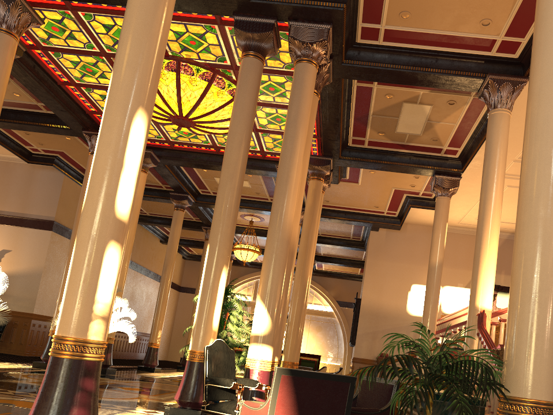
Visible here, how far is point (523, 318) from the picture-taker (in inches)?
128

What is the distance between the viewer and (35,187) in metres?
17.3

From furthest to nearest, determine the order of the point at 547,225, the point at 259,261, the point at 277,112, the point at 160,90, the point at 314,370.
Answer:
1. the point at 259,261
2. the point at 314,370
3. the point at 277,112
4. the point at 160,90
5. the point at 547,225

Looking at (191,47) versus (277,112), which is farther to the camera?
(277,112)

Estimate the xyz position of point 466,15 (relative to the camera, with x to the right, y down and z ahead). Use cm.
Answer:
(273, -276, 766)

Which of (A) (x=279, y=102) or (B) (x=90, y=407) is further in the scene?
(A) (x=279, y=102)

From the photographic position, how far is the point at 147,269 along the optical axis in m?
24.5

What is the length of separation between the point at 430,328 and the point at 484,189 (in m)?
4.61

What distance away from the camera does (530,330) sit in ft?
10.5

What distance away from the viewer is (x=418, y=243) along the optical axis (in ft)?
57.8

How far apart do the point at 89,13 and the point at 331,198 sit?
9.02 meters

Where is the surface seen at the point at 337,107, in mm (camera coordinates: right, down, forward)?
(1174, -1910, 10170)

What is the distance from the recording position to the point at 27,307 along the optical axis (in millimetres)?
16056

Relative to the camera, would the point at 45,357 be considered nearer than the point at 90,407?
No

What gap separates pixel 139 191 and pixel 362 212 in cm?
728

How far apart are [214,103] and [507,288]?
39.1 feet

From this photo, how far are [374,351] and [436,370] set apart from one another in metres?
14.1

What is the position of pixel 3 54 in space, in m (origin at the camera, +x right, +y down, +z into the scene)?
(-4.20, -2.28, 8.59)

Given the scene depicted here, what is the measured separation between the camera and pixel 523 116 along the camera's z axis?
10.1 m

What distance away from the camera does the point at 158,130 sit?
13.2m

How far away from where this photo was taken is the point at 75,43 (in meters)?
10.3

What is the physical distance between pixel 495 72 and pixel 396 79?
1607 millimetres

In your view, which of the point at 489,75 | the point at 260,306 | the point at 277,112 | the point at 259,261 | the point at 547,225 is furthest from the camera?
the point at 259,261
